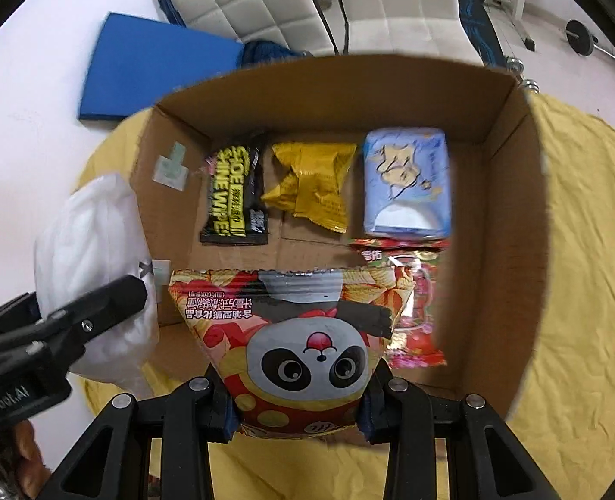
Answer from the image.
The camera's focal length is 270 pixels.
Please report the distance between the lens and the spot at 420,157. [millimeters] Answer: 187 mm.
Compare the depth of the spot at 95,405 and the spot at 396,365. Which is farther? Answer: The spot at 95,405.
Camera-to-spot at 194,95 range in millimeters? Answer: 201 mm.
I want to know how far the spot at 501,297 is from the camera. [millimeters] Answer: 149 mm.
